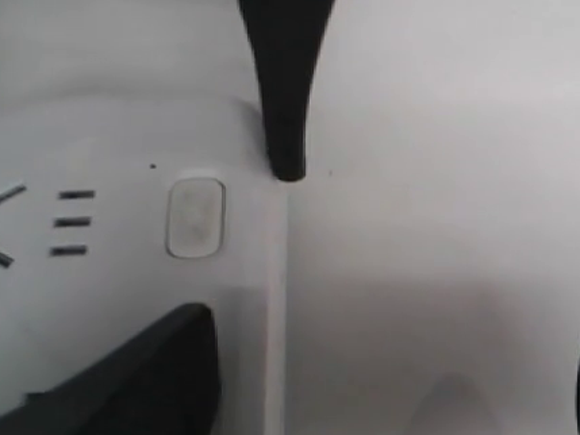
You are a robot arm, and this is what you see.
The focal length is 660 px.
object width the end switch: 11 millimeters
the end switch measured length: 16 millimeters
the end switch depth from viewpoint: 129 millimeters
